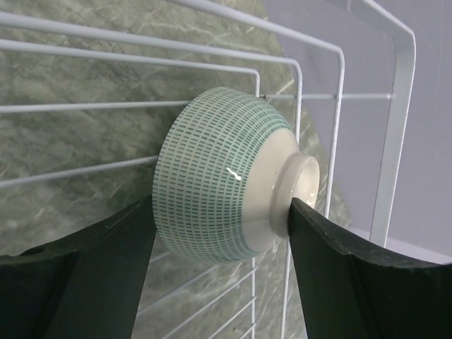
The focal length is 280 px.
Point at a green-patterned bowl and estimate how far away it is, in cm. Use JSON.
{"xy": [218, 169], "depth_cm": 12.7}
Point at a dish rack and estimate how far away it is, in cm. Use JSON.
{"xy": [397, 106], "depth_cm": 16.7}
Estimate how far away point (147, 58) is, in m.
0.16
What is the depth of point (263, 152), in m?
0.13
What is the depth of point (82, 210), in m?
0.15
